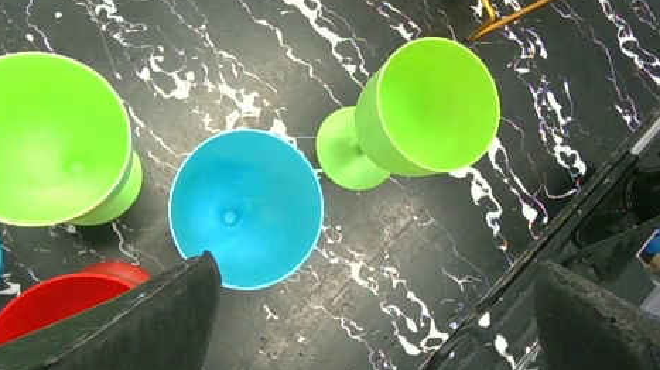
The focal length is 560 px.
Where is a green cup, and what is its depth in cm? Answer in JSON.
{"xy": [423, 117], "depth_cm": 40.3}
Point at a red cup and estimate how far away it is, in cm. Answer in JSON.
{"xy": [61, 297], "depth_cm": 27.8}
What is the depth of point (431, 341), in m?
0.501
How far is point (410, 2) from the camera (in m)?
0.519
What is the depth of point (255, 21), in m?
0.466
